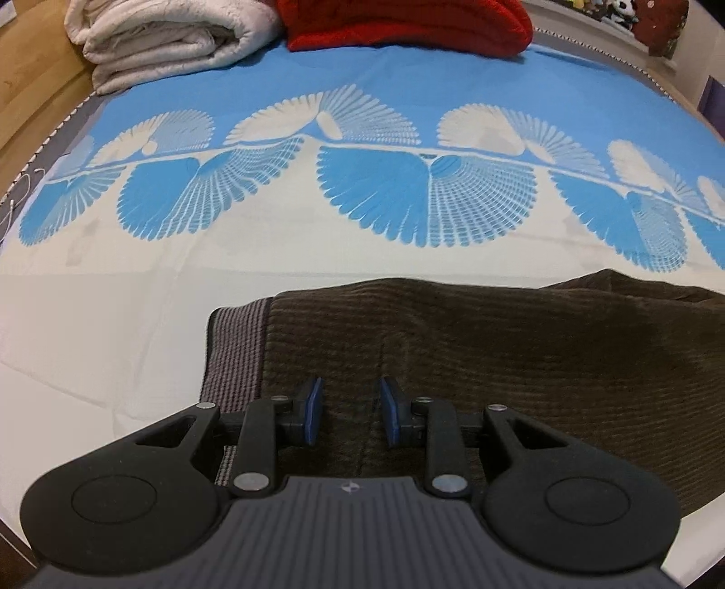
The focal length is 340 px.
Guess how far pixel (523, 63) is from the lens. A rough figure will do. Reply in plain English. Pixel (523, 63) has a depth from the camera of 0.61 metres.
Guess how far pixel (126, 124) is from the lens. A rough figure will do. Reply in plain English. Pixel (126, 124) has a depth from the camera of 0.51 metres.
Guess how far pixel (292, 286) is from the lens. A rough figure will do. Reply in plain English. Pixel (292, 286) has a depth from the camera of 0.30 metres.
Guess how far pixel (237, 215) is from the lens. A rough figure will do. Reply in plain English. Pixel (237, 215) has a depth from the camera of 0.35 metres.
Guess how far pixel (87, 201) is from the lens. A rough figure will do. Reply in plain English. Pixel (87, 201) has a depth from the camera of 0.40 metres.
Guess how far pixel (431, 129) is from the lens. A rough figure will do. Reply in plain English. Pixel (431, 129) has a depth from the camera of 0.43 metres.
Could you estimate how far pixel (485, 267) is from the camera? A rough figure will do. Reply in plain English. The distance between the camera and pixel (485, 267) comes out to 0.31 metres.
